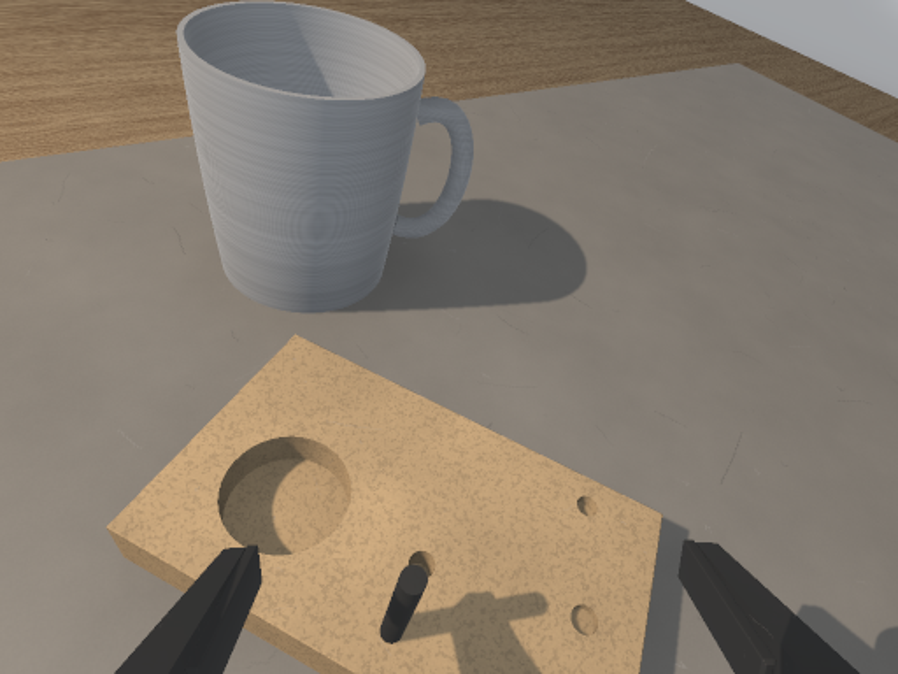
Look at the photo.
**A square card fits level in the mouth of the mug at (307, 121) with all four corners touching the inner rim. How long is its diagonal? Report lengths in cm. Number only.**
8.3

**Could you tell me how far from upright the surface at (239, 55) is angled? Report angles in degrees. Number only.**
1

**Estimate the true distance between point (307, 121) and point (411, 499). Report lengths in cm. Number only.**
12.6

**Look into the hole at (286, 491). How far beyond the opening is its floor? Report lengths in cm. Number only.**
1.4

